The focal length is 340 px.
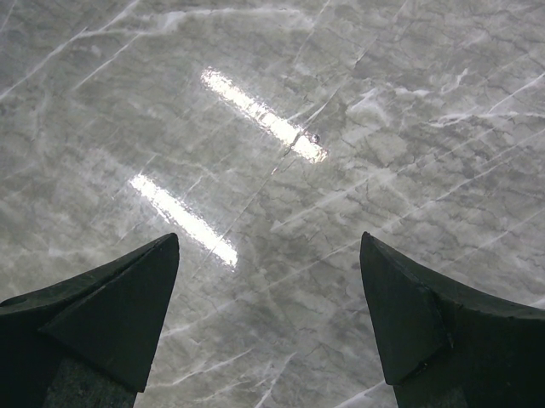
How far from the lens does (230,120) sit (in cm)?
20.6

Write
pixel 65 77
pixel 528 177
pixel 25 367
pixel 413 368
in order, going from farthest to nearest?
pixel 65 77
pixel 528 177
pixel 413 368
pixel 25 367

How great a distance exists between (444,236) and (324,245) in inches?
2.61

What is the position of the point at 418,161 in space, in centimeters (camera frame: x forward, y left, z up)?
(18.9, -7.9, 2.3)

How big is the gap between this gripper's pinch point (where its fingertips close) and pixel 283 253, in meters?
0.05

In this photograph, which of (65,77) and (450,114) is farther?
(65,77)

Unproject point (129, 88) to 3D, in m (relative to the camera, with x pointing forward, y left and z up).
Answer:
(0.216, 0.097, 0.074)

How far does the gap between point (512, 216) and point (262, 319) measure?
0.497 feet

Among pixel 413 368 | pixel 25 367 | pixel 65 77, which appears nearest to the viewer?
pixel 25 367

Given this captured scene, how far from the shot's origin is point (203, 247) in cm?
20.6

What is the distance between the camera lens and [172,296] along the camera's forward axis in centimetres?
20.7

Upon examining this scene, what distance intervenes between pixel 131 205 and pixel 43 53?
124mm

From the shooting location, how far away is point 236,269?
202 millimetres

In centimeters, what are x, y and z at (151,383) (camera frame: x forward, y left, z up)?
(20.7, 8.0, -11.4)

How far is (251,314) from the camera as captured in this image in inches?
7.87

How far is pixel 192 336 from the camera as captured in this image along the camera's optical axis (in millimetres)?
205

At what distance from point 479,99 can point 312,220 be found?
11.6cm

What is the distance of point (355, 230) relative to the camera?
0.19 m

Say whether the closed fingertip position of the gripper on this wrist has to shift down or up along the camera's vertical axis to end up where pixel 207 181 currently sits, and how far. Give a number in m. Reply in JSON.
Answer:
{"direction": "up", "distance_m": 0.031}

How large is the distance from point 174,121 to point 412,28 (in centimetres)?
15.3

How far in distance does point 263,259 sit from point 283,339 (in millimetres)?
48

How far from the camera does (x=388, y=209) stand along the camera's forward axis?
191 mm

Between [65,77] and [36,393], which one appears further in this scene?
[65,77]

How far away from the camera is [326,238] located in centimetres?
19.5

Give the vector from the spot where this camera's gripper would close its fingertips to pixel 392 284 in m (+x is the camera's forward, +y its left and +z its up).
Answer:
(-0.044, -0.041, -0.007)

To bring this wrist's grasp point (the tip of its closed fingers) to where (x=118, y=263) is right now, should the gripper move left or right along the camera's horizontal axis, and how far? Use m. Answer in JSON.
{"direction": "left", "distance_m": 0.046}

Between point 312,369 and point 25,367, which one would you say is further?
point 312,369
